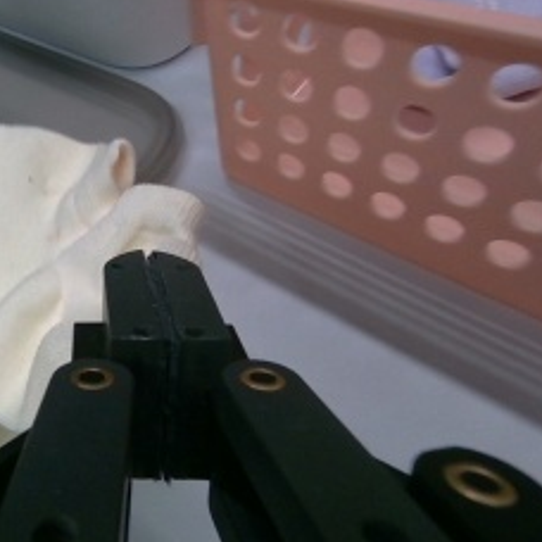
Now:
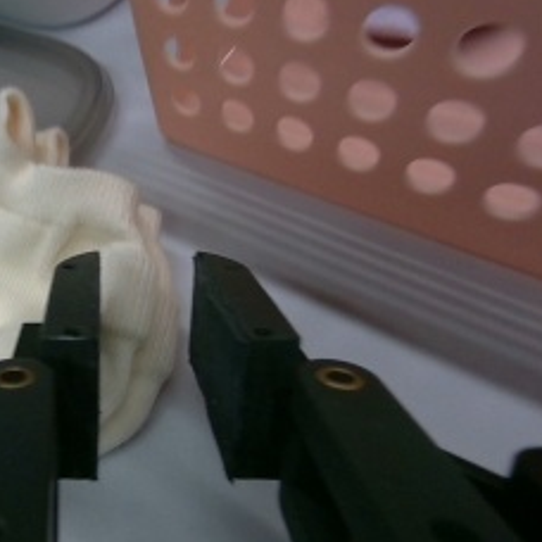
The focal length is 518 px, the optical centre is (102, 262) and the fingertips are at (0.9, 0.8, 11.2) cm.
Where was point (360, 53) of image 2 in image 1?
[392, 134]
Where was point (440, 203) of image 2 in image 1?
[452, 250]
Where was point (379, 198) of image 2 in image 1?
[403, 241]
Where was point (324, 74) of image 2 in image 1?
[363, 145]
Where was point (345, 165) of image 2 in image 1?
[377, 213]
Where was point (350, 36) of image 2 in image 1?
[385, 121]
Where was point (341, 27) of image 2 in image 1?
[378, 114]
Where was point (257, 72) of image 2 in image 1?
[310, 136]
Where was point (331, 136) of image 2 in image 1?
[367, 190]
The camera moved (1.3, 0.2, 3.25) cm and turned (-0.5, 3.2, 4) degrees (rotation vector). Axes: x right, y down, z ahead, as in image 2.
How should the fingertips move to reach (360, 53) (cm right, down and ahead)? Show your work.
Same point in image 1: (392, 134)
Lens distortion: small
With the camera's turn undone = (392, 134) rotated by (0.5, -3.2, -4) degrees = (346, 114)
Shift in y = 114 - 53 = 61 px
Pixels from centre = 114 - 262 = -148 px
Depth = (focal length × move down - pixels from centre × move ahead) / shift = (518 × 0.2 - (-148) × 3.25) / 61 = (103.6 - (-481)) / 61 = 584.6 / 61 = 9.6 cm
Right of the camera = (x - centre x) × depth / focal length = (360 - 102) × 9.6 / 518 = 4.8 cm
Down from the camera = (y - centre y) × depth / focal length = (53 - 262) × 9.6 / 518 = -3.9 cm
From the fingertips = (right, down, depth) - fingertips = (4.8, -3.9, 9.6) - (0.9, 0.8, 11.2) = (3.9, -4.7, -1.6) cm
If I closed now, would that point be between the fingertips? no
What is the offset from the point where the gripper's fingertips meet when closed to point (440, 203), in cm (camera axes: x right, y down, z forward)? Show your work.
Same point in image 1: (452, 250)
Lens distortion: small
With the camera's turn undone = (452, 250) rotated by (0.5, -3.2, -4) degrees = (410, 223)
Shift in x = 410 - 440 = -30 px
Pixels from centre = 410 - 102 = 308 px
Depth = (focal length × move right - pixels from centre × move ahead) / shift = (518 × 1.3 - 308 × 3.25) / (-30) = (673.4 - 1001) / (-30) = -327.6 / (-30) = 10.9 cm
Right of the camera = (x - centre x) × depth / focal length = (440 - 102) × 10.9 / 518 = 7.1 cm
Down from the camera = (y - centre y) × depth / focal length = (203 - 262) × 10.9 / 518 = -1.2 cm
From the fingertips = (right, down, depth) - fingertips = (7.1, -1.2, 10.9) - (0.9, 0.8, 11.2) = (6.2, -2.0, -0.3) cm
If I closed now, would that point be between the fingertips? no
